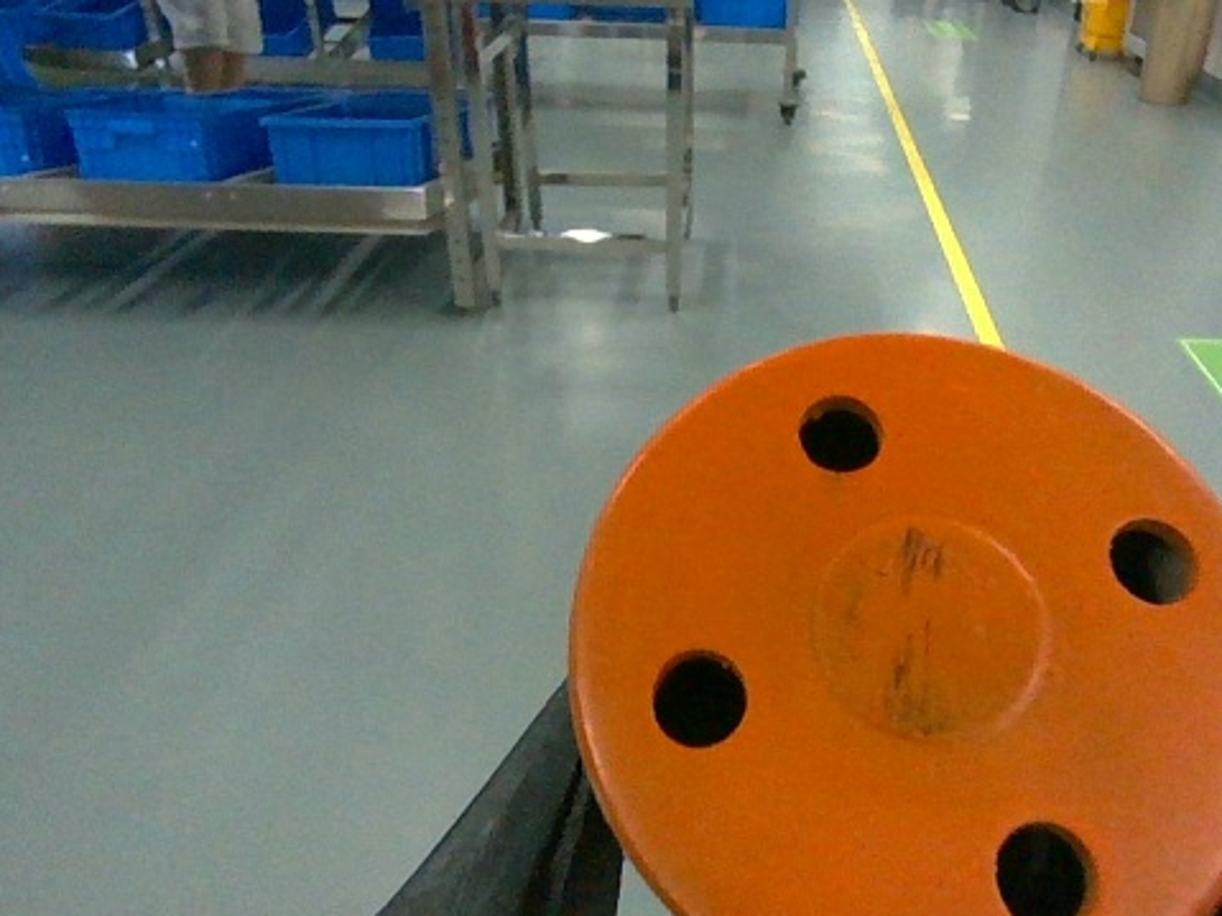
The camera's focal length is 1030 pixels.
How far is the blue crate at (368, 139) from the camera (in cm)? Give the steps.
Physical size ≈ 34.5 cm
Endpoints: (269, 139), (432, 139)
Size in pixels = 432 - 269 = 163 px
Depth = focal length × physical size / size in pixels = 1030 × 34.5 / 163 = 218.0 cm
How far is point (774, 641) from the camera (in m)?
0.066
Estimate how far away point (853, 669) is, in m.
0.065
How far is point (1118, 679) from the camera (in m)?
0.066
